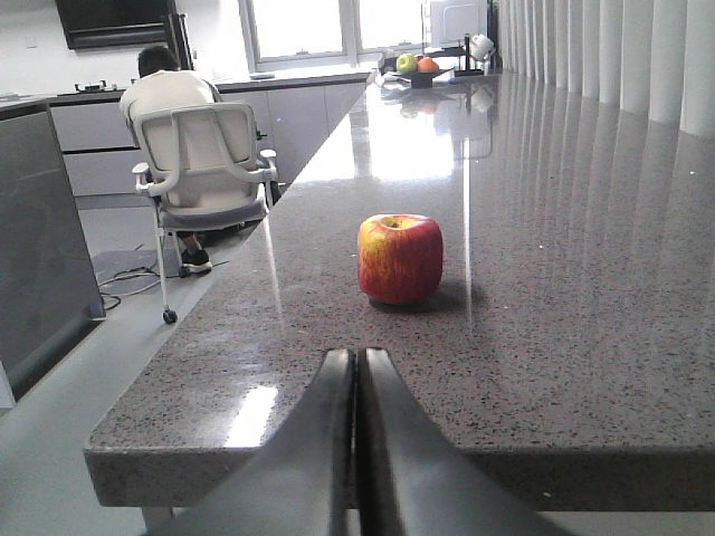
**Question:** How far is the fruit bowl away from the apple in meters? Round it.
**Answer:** 2.0 meters

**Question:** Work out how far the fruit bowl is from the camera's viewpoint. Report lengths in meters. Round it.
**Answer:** 2.2 meters

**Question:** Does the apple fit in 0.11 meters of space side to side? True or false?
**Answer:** true

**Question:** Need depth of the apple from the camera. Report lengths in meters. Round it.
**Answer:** 0.4 meters

